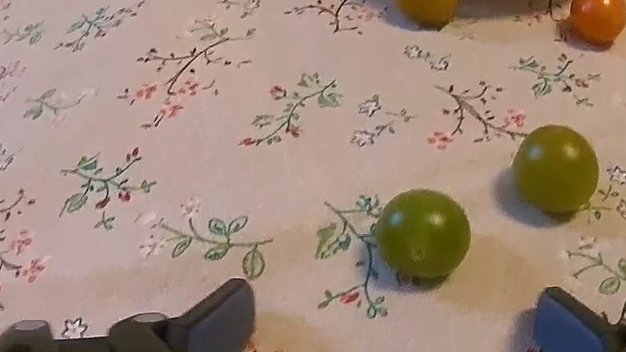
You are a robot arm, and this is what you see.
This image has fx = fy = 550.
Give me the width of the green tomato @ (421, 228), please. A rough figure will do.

3 cm.

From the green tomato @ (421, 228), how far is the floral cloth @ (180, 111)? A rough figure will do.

12 cm.

